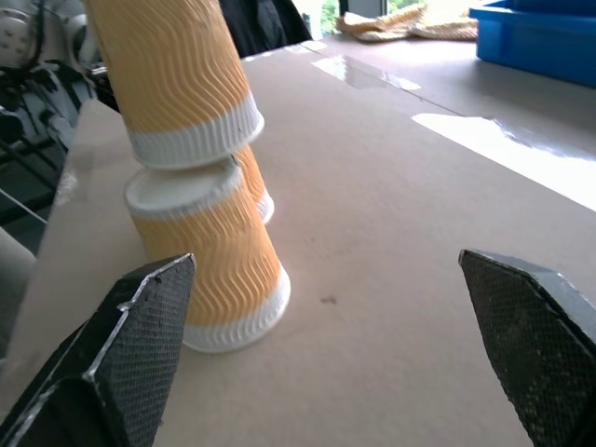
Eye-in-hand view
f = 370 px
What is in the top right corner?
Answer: A blue plastic bin
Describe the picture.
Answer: Two dark gripper fingers reach over a grayish-brown table where ridged orange and white paper cups are stacked upside down, with a blue bin and some cloth in the background.
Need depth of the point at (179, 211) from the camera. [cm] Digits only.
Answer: 16.1
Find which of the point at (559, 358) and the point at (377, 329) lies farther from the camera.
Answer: point at (377, 329)
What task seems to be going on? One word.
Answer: Stacking
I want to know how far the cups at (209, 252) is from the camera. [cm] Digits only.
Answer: 17.3
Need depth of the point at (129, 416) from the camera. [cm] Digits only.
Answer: 6.3
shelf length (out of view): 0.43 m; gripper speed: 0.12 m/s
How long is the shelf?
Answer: 0.43 m
